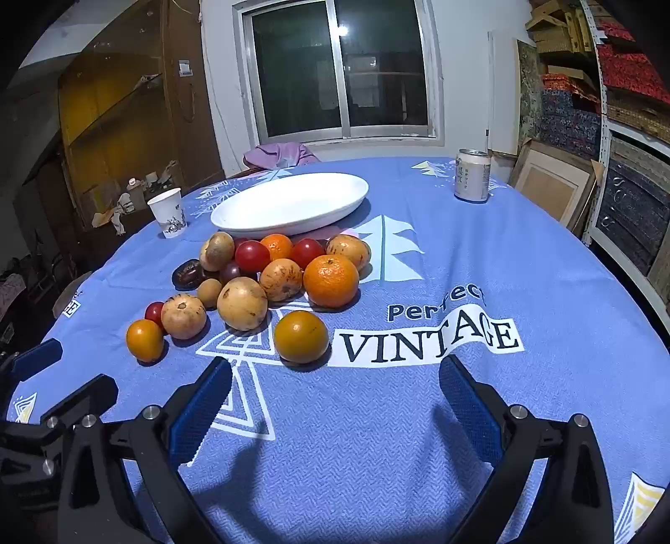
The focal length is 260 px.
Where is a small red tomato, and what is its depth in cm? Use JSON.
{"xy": [308, 248], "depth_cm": 23.8}
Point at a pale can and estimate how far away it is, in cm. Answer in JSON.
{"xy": [473, 165], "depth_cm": 35.4}
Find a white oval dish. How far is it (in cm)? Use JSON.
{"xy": [292, 204], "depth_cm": 43.3}
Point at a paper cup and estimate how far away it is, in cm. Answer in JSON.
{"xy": [166, 206], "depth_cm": 38.6}
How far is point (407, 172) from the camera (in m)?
0.56
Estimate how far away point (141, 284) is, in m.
0.30
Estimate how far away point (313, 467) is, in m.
0.12
